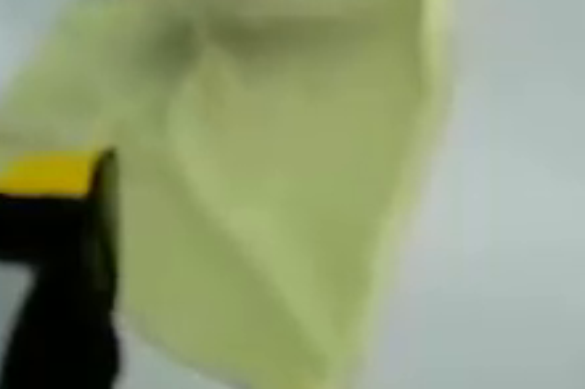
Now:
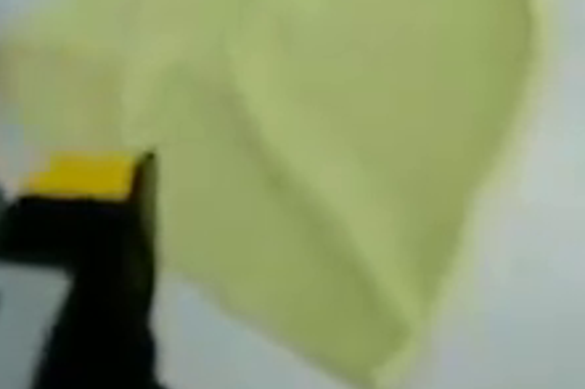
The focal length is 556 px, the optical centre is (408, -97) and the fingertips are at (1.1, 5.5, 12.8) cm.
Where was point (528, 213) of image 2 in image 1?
[433, 239]
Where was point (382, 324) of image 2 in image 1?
[306, 356]
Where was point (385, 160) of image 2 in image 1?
[300, 204]
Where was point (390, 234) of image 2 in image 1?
[308, 270]
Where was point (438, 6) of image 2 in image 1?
[343, 57]
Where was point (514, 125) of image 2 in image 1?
[415, 159]
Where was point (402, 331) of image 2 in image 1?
[323, 362]
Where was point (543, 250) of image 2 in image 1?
[451, 272]
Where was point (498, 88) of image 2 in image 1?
[399, 127]
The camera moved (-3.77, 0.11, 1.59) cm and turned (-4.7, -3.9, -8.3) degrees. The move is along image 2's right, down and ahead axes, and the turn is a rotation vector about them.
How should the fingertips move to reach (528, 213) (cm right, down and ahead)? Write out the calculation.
Match in image 1: (433, 239)
Lens distortion: too large to triangulate
Depth ≈ 16.8 cm
Right of the camera ≈ 4.1 cm
Down from the camera ≈ 10.7 cm
From the fingertips = (right, down, depth) - fingertips = (4.1, 10.7, 16.8) - (1.1, 5.5, 12.8) = (3.0, 5.2, 4.0) cm
Between the fingers? no
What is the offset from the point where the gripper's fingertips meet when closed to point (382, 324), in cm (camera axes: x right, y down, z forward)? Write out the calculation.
Match in image 1: (306, 356)
Lens distortion: too large to triangulate
Depth ≈ 14.3 cm
Right of the camera ≈ -0.8 cm
Down from the camera ≈ 13.7 cm
From the fingertips = (right, down, depth) - fingertips = (-0.8, 13.7, 14.3) - (1.1, 5.5, 12.8) = (-1.9, 8.2, 1.5) cm
Between the fingers? no
